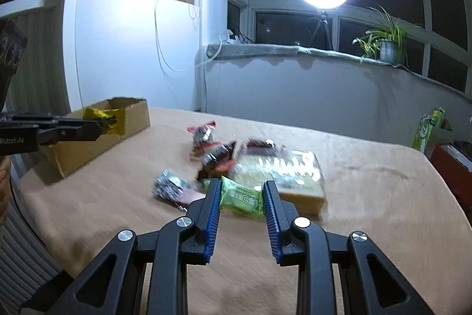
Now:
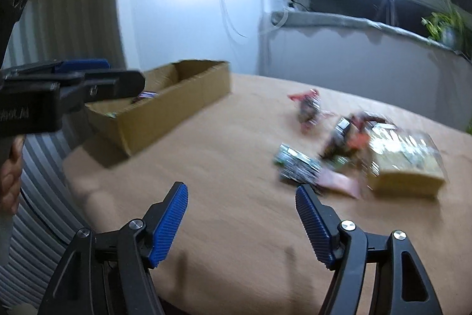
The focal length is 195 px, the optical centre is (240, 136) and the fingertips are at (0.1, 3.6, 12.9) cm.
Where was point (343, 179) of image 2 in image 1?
[201, 198]
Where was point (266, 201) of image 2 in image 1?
[138, 211]
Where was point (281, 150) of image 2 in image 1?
[163, 174]
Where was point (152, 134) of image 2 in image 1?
[81, 160]
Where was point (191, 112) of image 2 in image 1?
[113, 143]
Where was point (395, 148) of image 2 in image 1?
[263, 170]
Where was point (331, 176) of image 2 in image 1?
[192, 194]
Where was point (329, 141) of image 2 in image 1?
[201, 166]
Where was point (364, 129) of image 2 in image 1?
[238, 154]
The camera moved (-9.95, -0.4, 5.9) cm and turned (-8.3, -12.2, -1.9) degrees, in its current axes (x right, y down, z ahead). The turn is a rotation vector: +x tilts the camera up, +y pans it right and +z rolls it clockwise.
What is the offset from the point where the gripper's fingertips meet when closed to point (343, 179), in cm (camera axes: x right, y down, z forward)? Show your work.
Match in image 1: (201, 198)
Lens distortion: too large to triangulate
Estimated depth ≈ 17.1 cm
Right of the camera ≈ 10.3 cm
Down from the camera ≈ 4.3 cm
From the fingertips = (right, down, depth) - fingertips = (10.3, 4.3, 17.1) - (0.1, 3.6, 12.9) = (10.2, 0.7, 4.2) cm
If I closed now, would that point be between the fingertips? no
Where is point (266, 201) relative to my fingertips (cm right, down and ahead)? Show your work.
Match in image 1: (138, 211)
Lens distortion: too large to triangulate
Estimated depth ≈ 16.6 cm
Right of the camera ≈ 2.4 cm
Down from the camera ≈ 5.8 cm
From the fingertips = (right, down, depth) - fingertips = (2.4, 5.8, 16.6) - (0.1, 3.6, 12.9) = (2.3, 2.2, 3.7) cm
If I closed now, would that point be between the fingertips? no
